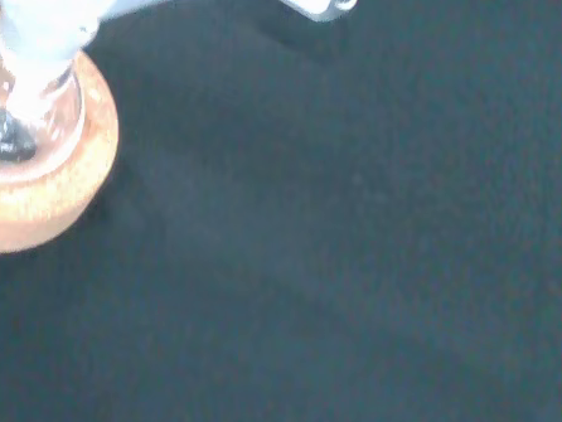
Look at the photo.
**Between the spot at pixel column 83, row 348 and the spot at pixel column 371, row 125, how much farther out is the latter? Answer in cm. Just the number.**
10.3

**So how far is the spot at pixel column 371, row 125 from the flask at column 10, row 106? Answer in cm. Just the number.**
18.6

**Give me the depth of the flask at column 10, row 106. Answer in cm. Just the number.**
23.7

**Which is at less depth: the spot at pixel column 209, row 183 or the spot at pixel column 66, row 182?**
spot at pixel column 66, row 182

**The spot at pixel column 182, row 156 — depth? Answer in cm. Just the number.**
31.6

**how far away is the spot at pixel column 378, row 345 from the camera in this shot
Answer in cm. Just the number.**
33.1

